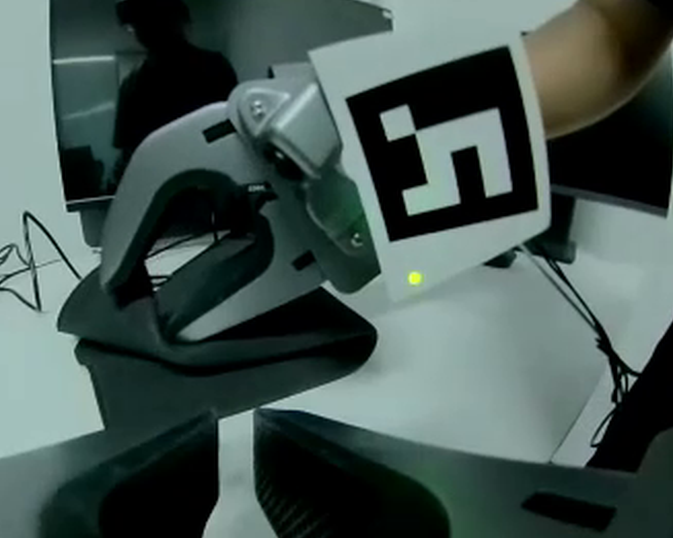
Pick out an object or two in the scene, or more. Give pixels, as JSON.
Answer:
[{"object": "folded mat", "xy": [243, 355]}]

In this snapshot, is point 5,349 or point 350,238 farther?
point 5,349

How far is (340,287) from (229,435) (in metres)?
0.117

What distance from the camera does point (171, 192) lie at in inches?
5.03

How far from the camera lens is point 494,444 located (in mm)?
194

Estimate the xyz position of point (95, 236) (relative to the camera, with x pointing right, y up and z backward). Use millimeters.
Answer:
(-411, 59, -427)

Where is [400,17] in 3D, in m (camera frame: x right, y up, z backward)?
(0.233, 0.715, -0.794)

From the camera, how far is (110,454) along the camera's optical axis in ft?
0.160

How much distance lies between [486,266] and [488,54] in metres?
0.492

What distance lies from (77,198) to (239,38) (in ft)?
1.162

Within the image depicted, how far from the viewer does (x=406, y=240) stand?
113mm

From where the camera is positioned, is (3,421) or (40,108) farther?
(40,108)

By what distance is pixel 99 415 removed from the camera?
0.159 metres

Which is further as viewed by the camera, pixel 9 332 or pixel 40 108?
pixel 40 108

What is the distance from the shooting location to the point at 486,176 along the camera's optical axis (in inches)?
3.95

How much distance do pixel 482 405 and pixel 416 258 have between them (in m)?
0.175

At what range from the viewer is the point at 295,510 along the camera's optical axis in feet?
0.258

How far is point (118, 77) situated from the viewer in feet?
1.026
